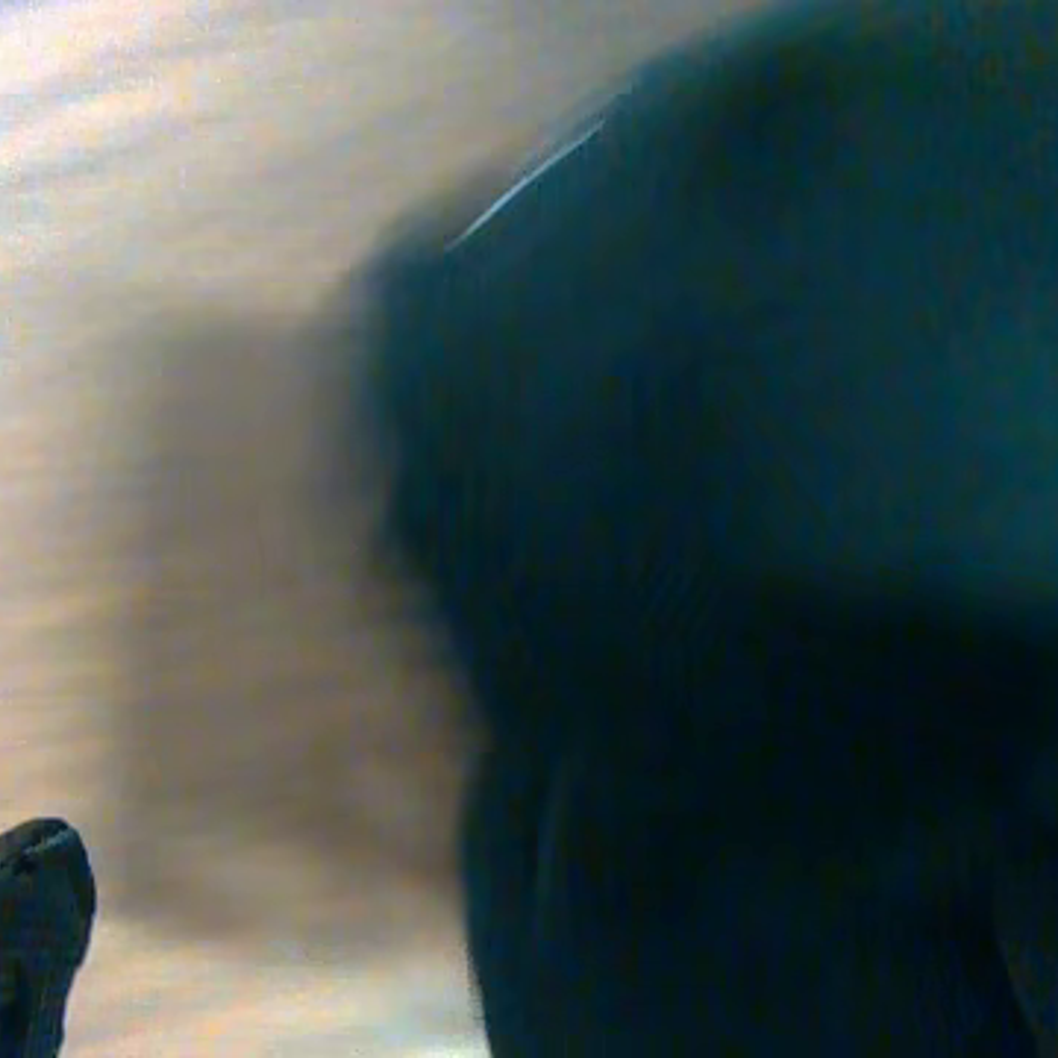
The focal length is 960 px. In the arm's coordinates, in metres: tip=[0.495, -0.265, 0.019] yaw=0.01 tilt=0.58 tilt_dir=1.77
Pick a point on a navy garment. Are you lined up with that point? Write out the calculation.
Navy garment: at (921, 395)
Spot straight below the gripper: (558, 827)
Gap right in the image ≈ 0.044 m
Gap up in the image ≈ 0.052 m
Image right, in the arm's axes = (cos(yaw), sin(yaw)) = (cos(0.01), sin(0.01)) = (1.000, 0.010)
Image up, in the arm's axes = (-sin(yaw), cos(yaw)) = (-0.010, 1.000)
Move = gap right × image right + gap up × image up = 0.044 × (1.000, 0.010) + 0.052 × (-0.010, 1.000) = (0.043, 0.052) m
Goal = tip + move = (0.495, -0.265) + (0.043, 0.052) = (0.538, -0.213) m
Distance to move = √(0.043² + 0.052²) = 0.067 m
Lined up (within 0.02 m)? 0.067 ≥ 0.02, so no
